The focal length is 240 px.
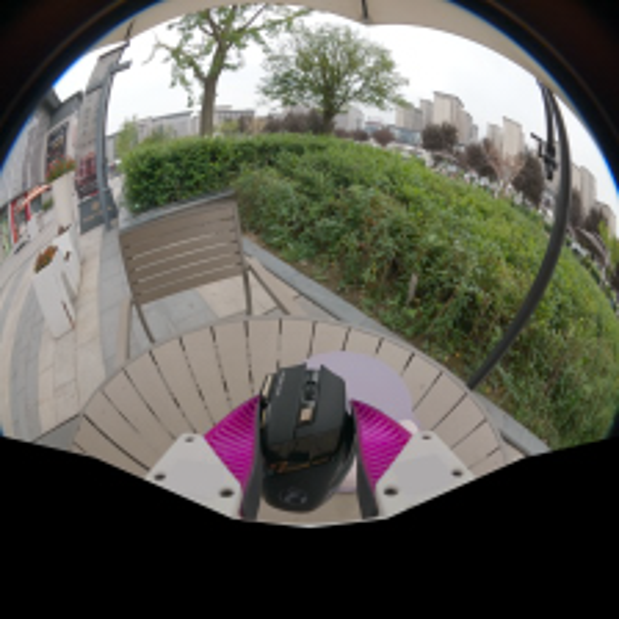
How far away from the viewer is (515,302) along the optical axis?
0.997 meters

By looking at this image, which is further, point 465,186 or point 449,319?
point 465,186

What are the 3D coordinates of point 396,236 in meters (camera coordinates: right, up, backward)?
(0.622, 0.520, -1.607)

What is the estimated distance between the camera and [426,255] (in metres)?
1.427

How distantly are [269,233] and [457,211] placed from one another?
1.744 m

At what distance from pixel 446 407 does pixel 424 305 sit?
1223 mm

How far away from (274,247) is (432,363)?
2063 mm

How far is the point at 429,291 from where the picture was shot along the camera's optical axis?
1.436m

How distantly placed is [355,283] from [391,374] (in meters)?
1.456

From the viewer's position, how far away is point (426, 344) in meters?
1.467

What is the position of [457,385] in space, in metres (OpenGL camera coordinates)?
(0.290, -0.151, -0.394)

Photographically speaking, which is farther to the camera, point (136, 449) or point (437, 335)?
point (437, 335)

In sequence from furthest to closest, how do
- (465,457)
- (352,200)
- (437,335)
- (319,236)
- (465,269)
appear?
(319,236), (352,200), (437,335), (465,269), (465,457)

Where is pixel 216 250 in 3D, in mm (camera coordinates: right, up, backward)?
(-351, 221, -850)

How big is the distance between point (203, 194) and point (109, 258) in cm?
151.6

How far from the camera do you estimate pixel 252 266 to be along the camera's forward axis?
90.7cm

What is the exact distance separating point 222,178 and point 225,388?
3225 mm

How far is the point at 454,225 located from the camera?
141.9 centimetres

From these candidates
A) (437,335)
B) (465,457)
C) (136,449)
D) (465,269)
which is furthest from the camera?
(437,335)

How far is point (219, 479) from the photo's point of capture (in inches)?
2.69

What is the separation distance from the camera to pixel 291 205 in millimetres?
2082

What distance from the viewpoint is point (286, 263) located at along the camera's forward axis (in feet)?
7.011

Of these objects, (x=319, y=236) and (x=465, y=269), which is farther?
(x=319, y=236)
